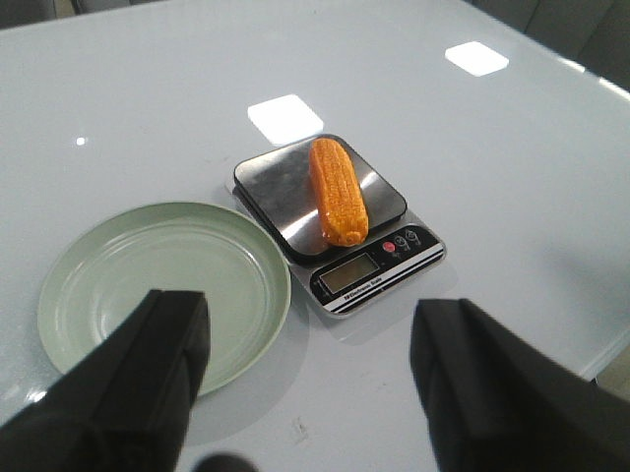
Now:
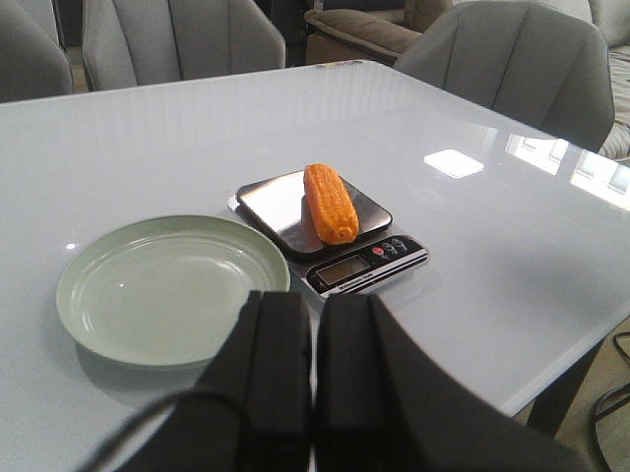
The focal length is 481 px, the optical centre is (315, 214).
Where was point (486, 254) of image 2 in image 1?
[507, 241]
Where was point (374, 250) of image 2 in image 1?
[385, 246]
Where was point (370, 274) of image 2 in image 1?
[379, 279]
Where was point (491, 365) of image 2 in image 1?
hidden
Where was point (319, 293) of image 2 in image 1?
[322, 305]
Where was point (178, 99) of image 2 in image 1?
[171, 30]
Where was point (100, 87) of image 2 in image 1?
[87, 8]
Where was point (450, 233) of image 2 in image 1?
[469, 214]
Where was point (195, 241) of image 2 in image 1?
[189, 231]
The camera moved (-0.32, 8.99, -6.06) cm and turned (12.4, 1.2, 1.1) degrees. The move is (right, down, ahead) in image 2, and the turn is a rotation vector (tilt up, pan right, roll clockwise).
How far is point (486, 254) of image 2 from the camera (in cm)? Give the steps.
Match in image 1: (507, 241)
Lens distortion: small
Corrected for the turn = (507, 241) rotated by (-12.4, -1.2, -1.1) degrees = (503, 344)
Parallax in y = 344 - 254 = 90 px
Pixels from centre = 344 - 214 = 130 px
Depth = (focal length · move down - pixels from centre · move ahead) / parallax = (481 · 8.99 - 130 · (-6.06)) / 90 = (4324.19 - (-787.8)) / 90 = 5111.99 / 90 = 56.8 cm
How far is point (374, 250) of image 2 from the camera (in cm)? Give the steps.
Match in image 1: (385, 246)
Lens distortion: small
Corrected for the turn = (385, 246) rotated by (-12.4, -1.2, -1.1) degrees = (379, 352)
Parallax in y = 352 - 250 = 102 px
Pixels from centre = 352 - 214 = 138 px
Depth = (focal length · move down - pixels from centre · move ahead) / parallax = (481 · 8.99 - 138 · (-6.06)) / 102 = (4324.19 - (-836.28)) / 102 = 5160.47 / 102 = 50.6 cm
